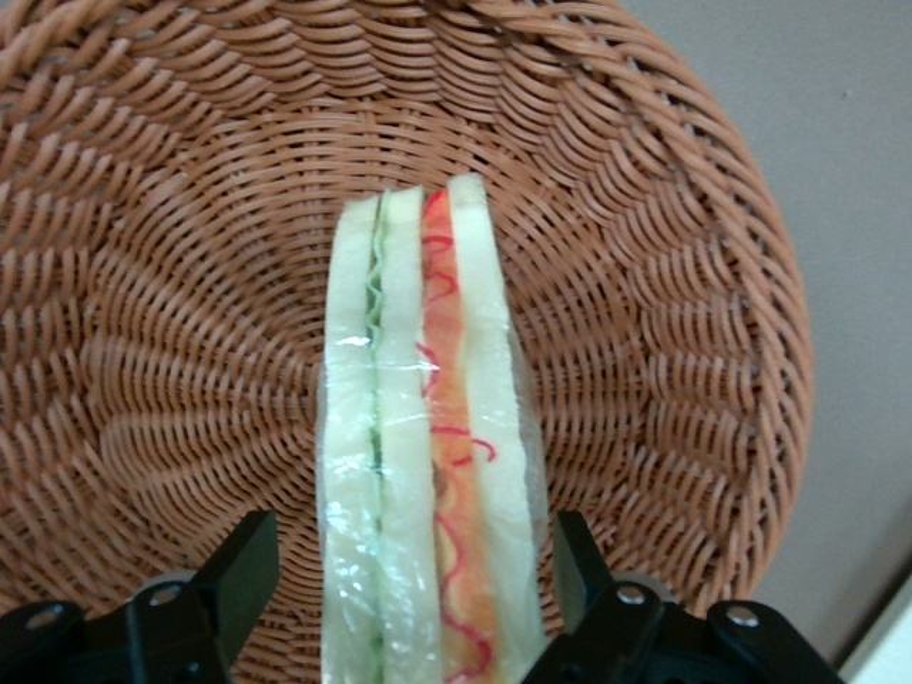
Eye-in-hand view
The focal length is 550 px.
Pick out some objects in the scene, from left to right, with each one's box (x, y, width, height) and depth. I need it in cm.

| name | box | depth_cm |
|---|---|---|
| brown wicker basket | [0, 0, 812, 683] | 19.5 |
| wrapped sandwich | [318, 175, 226, 509] | 12.8 |

